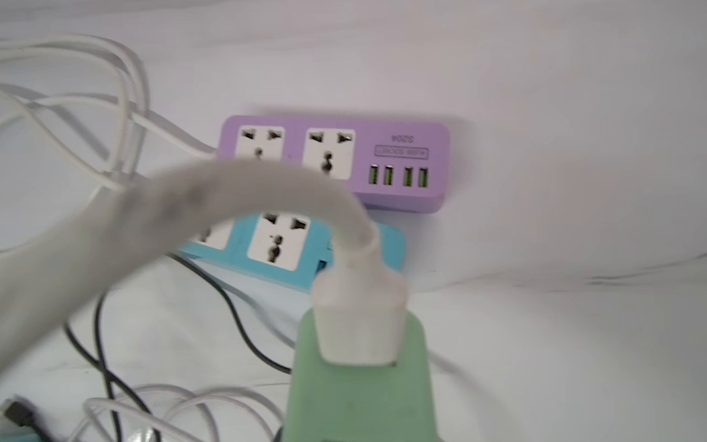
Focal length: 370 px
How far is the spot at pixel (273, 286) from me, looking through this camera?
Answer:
10.2 inches.
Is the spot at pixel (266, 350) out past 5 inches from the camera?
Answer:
Yes.
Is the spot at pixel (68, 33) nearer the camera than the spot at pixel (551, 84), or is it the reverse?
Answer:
The spot at pixel (551, 84).
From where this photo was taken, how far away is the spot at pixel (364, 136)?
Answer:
9.7 inches.
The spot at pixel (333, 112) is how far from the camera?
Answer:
11.4 inches.
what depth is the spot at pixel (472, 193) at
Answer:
10.2 inches.
